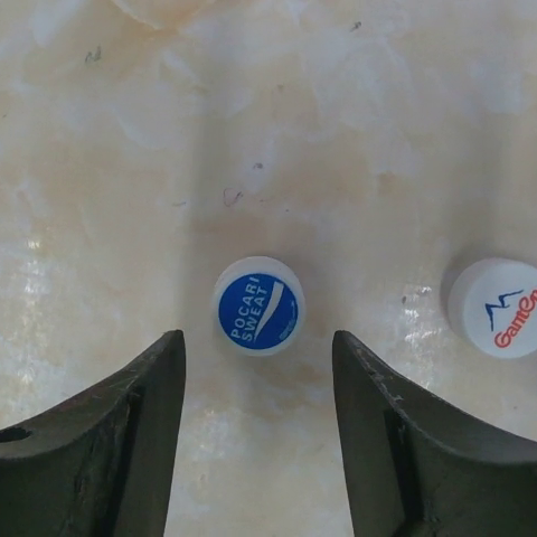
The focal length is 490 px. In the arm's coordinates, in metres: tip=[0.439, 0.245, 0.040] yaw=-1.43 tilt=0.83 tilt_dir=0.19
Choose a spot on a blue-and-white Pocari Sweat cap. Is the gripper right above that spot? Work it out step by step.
Blue-and-white Pocari Sweat cap: pixel (258, 305)
Spot straight below the gripper: (259, 337)
Gap right in the image ≈ 0.000 m
Gap up in the image ≈ 0.010 m
Image right, in the arm's axes = (cos(yaw), sin(yaw)) = (cos(-1.43), sin(-1.43)) = (0.140, -0.990)
Image up, in the arm's axes = (-sin(yaw), cos(yaw)) = (0.990, 0.140)
Move = gap right * image right + gap up * image up = 0.000 * (0.140, -0.990) + 0.010 * (0.990, 0.140) = (0.010, 0.001) m
New position = tip + move = (0.439, 0.245) + (0.010, 0.001) = (0.449, 0.246) m
Length of the move = sqrt(0.010^2 + 0.001^2) = 0.010 m
Lined up (within 0.02 m)? 0.010 < 0.02, so yes
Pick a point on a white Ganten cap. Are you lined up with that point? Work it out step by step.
White Ganten cap: pixel (503, 308)
Spot straight below the gripper: (259, 337)
Gap right in the image ≈ 0.076 m
Gap up in the image ≈ 0.009 m
Image right, in the arm's axes = (cos(yaw), sin(yaw)) = (cos(-1.43), sin(-1.43)) = (0.140, -0.990)
Image up, in the arm's axes = (-sin(yaw), cos(yaw)) = (0.990, 0.140)
Move = gap right * image right + gap up * image up = 0.076 * (0.140, -0.990) + 0.009 * (0.990, 0.140) = (0.020, -0.074) m
New position = tip + move = (0.439, 0.245) + (0.020, -0.074) = (0.459, 0.171) m
Length of the move = sqrt(0.020^2 + (-0.074)^2) = 0.077 m
Lined up (within 0.02 m)? 0.077 >= 0.02, so no
